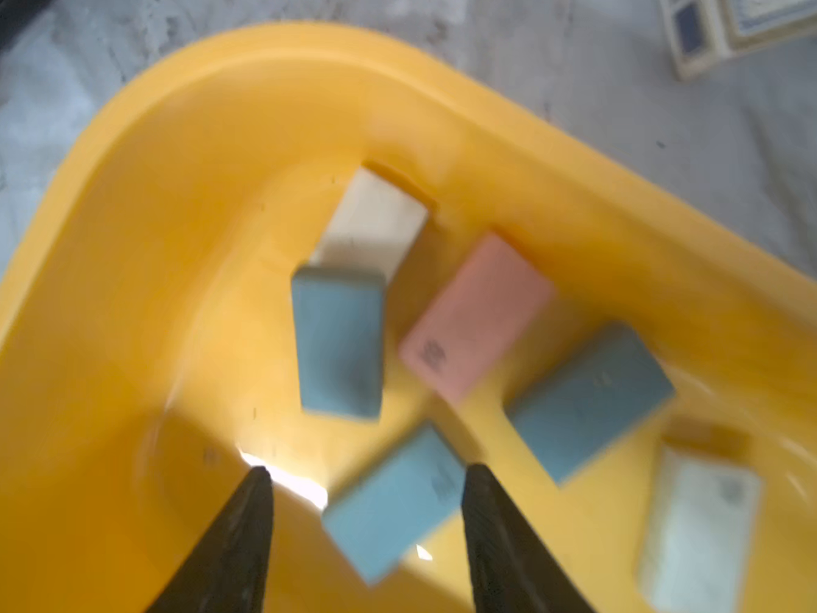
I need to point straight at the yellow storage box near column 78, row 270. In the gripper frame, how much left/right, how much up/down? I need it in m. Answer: Left 0.057 m; up 0.050 m.
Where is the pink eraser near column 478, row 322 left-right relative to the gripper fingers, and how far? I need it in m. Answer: Right 0.030 m.
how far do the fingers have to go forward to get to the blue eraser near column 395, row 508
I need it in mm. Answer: 16 mm.
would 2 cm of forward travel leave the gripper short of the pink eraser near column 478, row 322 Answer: Yes.
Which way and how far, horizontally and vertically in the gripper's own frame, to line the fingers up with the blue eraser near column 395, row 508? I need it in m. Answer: Right 0.007 m; down 0.030 m.
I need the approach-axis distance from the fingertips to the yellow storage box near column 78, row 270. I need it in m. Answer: 0.007 m.
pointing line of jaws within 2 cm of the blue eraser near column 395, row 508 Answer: No.
